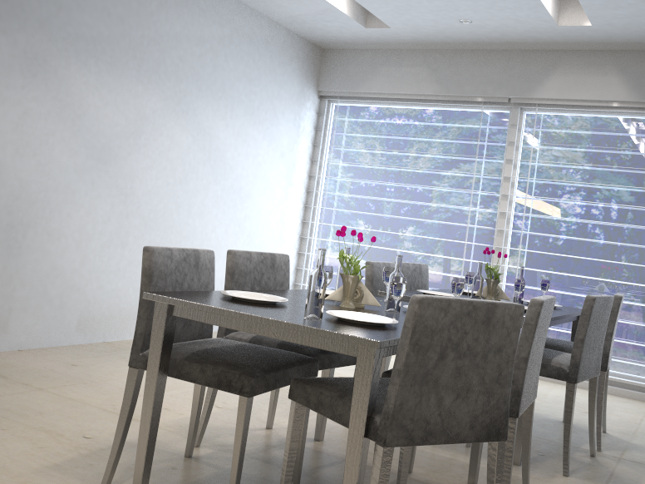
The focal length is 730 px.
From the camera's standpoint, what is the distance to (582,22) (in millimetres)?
4877

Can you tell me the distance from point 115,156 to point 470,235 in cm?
289

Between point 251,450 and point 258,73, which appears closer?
point 251,450

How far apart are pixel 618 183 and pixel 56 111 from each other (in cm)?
394

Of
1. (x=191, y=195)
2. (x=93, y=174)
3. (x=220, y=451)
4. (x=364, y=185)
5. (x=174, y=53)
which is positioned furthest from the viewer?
(x=364, y=185)

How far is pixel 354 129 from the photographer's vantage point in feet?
21.5

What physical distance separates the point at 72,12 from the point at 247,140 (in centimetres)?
187

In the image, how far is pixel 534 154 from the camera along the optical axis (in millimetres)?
5746

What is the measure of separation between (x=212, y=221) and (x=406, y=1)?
6.97 ft

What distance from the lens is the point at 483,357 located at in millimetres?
1956

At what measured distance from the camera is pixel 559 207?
5631 millimetres

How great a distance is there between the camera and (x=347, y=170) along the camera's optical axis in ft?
21.5

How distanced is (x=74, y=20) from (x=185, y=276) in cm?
235

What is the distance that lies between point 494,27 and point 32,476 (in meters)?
4.21

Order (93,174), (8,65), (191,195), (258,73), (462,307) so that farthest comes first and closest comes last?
(258,73) > (191,195) > (93,174) > (8,65) > (462,307)

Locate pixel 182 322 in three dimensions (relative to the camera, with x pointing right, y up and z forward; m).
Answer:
(-0.47, -0.27, 2.52)

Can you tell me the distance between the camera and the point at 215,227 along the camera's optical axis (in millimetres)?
5559

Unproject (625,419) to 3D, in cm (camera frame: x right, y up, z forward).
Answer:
(182, -106, 444)

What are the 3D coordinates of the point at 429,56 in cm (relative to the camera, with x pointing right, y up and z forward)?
(90, 155, 604)

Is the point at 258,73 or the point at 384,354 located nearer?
the point at 384,354

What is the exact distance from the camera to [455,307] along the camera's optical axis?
1871mm

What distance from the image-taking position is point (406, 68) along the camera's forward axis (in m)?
6.14

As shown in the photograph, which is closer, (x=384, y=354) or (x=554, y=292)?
(x=384, y=354)
